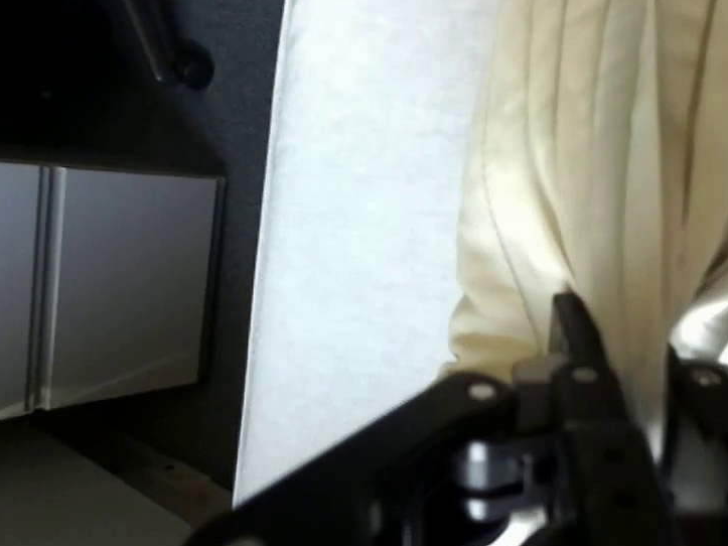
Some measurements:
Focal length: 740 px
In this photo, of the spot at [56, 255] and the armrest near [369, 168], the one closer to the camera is the armrest near [369, 168].
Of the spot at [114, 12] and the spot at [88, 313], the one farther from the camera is the spot at [114, 12].
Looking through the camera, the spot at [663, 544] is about 75 mm away.
